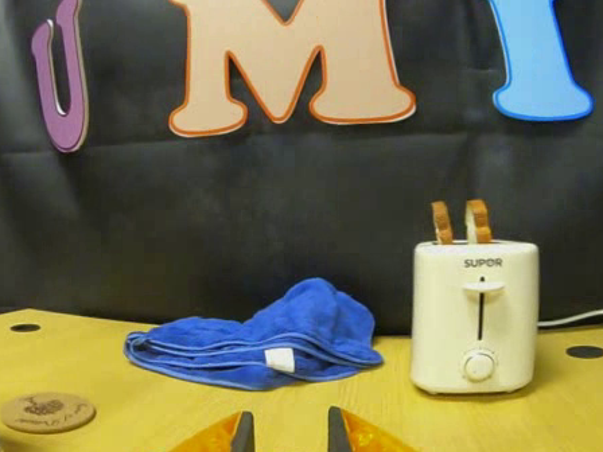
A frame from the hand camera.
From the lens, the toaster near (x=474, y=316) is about 39.9 cm away.
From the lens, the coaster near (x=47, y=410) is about 32.4 cm away.
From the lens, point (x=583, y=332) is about 57.2 cm away.
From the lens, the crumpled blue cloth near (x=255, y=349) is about 51.3 cm away.
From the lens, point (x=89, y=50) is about 70.1 cm away.
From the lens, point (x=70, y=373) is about 45.6 cm away.
